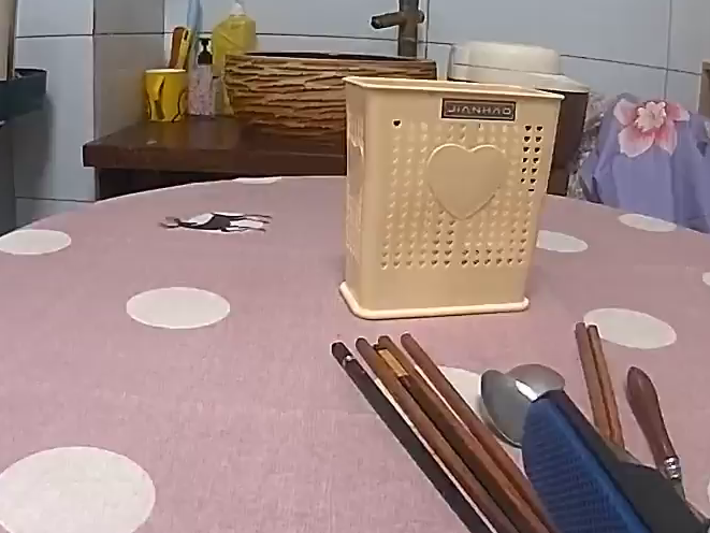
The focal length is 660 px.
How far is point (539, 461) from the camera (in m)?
0.10
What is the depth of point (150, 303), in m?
0.45
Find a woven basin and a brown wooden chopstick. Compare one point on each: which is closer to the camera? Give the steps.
Woven basin: pixel (288, 90), depth ≈ 103.6 cm
Brown wooden chopstick: pixel (455, 420), depth ≈ 30.3 cm
Comparison: 30.3 < 103.6
Closer to the camera: brown wooden chopstick
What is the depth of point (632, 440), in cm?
28.0
